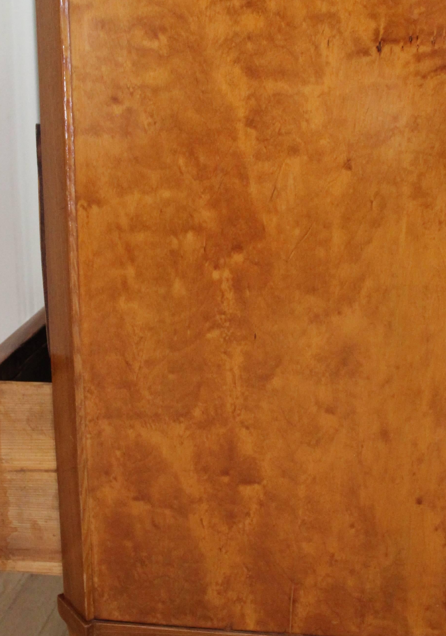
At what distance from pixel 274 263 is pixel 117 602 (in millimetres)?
358

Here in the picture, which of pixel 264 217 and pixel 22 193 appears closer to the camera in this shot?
pixel 264 217

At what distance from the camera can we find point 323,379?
0.81m

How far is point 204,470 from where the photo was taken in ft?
2.77

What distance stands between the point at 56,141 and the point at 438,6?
1.05 ft

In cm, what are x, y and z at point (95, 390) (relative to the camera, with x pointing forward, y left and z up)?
(83, 11, -6)

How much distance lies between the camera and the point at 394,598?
86 cm

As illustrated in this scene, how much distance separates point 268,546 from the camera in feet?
2.82

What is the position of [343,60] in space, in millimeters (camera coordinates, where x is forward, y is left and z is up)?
(730, -92, 197)

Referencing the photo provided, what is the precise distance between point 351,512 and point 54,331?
1.02 feet

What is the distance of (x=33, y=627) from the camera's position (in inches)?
47.4

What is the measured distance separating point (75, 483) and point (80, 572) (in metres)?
0.09

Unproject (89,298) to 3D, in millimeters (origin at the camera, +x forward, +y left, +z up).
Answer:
(811, 112, 17)

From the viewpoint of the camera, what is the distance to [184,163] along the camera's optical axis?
2.51 feet

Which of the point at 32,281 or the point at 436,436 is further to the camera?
the point at 32,281

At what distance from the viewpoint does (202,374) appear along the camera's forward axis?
2.69 ft

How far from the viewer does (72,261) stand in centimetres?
80

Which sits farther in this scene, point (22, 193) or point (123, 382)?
point (22, 193)

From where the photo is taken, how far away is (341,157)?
29.5 inches

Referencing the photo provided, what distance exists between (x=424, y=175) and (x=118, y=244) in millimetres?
253

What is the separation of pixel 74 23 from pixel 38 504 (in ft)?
1.47
